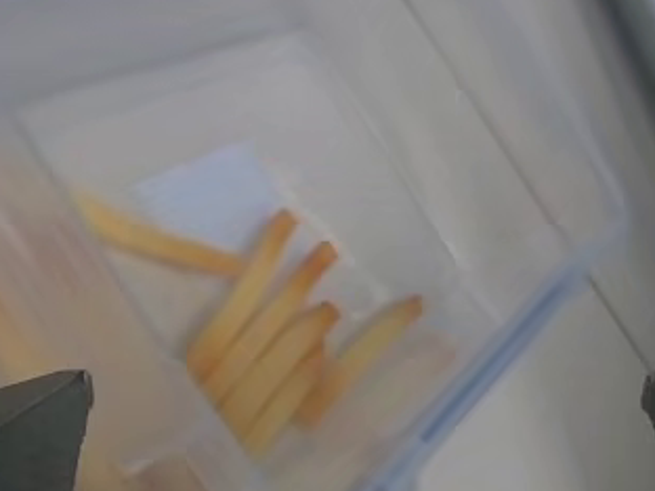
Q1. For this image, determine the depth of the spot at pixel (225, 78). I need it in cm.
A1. 26.0 centimetres.

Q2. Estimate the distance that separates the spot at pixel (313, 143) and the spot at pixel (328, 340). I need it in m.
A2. It comes to 0.071 metres.

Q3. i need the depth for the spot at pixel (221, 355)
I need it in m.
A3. The camera is 0.204 metres from the spot at pixel (221, 355).

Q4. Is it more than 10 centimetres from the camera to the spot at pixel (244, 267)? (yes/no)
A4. Yes

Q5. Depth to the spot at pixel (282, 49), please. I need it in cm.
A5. 28.2 centimetres.

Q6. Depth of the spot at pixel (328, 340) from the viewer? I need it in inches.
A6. Estimated at 9.2 inches.

